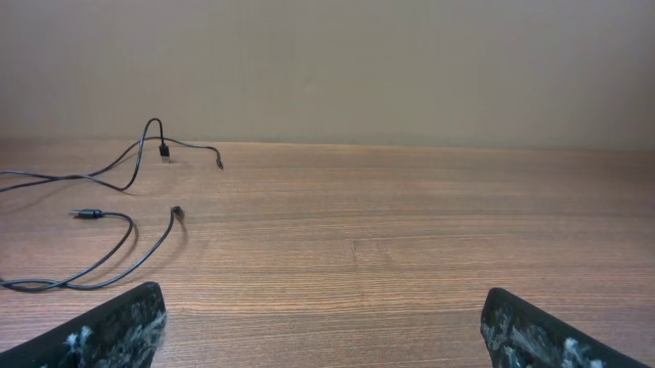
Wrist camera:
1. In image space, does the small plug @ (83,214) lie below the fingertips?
no
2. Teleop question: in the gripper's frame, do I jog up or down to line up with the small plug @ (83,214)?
down
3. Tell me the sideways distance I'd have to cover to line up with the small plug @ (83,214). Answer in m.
0.292 m left
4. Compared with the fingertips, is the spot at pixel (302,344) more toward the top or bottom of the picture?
bottom
